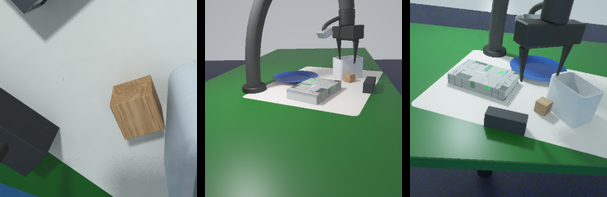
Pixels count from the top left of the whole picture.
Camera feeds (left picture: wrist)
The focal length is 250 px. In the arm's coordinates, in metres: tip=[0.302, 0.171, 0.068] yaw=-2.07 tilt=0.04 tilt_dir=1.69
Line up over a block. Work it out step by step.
Block: pixel (137, 108)
Spot straight below the gripper: (124, 72)
Offset right in the picture: about 0.011 m
Offset up in the picture: about -0.013 m
Picture right, in the arm's axes = (cos(yaw), sin(yaw)) = (cos(-2.07), sin(-2.07)) = (-0.479, -0.878)
Picture up, in the arm's axes = (-sin(yaw), cos(yaw)) = (0.878, -0.479)
Move = offset right * picture right + offset up * picture up = 0.011 * (-0.479, -0.878) + (-0.013) * (0.878, -0.479) = (-0.017, -0.003) m
New position = tip + move = (0.302, 0.171) + (-0.017, -0.003) = (0.285, 0.168) m
Length of the move = sqrt((-0.017)^2 + (-0.003)^2) = 0.017 m
Lined up before the move (within 0.02 m)? 0.017 < 0.02, so yes
